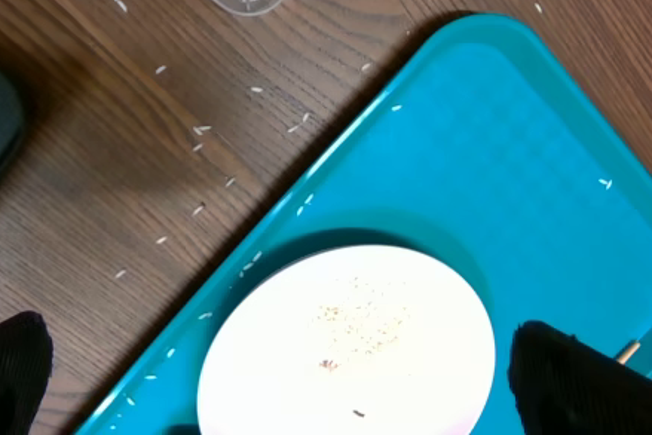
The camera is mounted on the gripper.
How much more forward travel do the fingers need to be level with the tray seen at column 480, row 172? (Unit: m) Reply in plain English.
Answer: The remaining forward travel before the fingers are even with the tray seen at column 480, row 172 is 0.194 metres.
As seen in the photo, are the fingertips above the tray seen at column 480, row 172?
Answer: No.
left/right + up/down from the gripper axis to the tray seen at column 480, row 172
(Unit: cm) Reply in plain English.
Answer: To line the gripper up with the tray seen at column 480, row 172 in its own frame, it should move 12.2 centimetres right and 6.0 centimetres down.
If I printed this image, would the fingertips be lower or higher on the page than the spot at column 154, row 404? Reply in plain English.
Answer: In the image, the fingertips appear higher than the spot at column 154, row 404.
